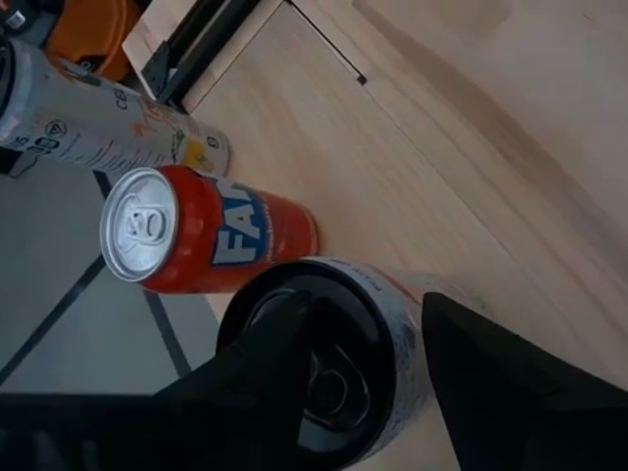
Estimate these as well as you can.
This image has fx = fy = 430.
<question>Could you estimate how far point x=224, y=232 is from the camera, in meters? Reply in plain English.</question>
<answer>Point x=224, y=232 is at a depth of 0.20 m.</answer>
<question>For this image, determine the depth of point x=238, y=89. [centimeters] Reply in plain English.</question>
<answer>The estimated depth of point x=238, y=89 from the camera is 35 cm.</answer>
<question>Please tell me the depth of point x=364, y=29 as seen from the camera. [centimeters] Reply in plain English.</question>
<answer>Point x=364, y=29 is at a depth of 46 cm.</answer>
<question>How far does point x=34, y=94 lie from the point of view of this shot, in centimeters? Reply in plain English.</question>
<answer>The distance between the lens and point x=34, y=94 is 22 cm.</answer>
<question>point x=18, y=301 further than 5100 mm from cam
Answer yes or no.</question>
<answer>no</answer>
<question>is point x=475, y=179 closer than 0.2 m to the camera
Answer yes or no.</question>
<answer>no</answer>
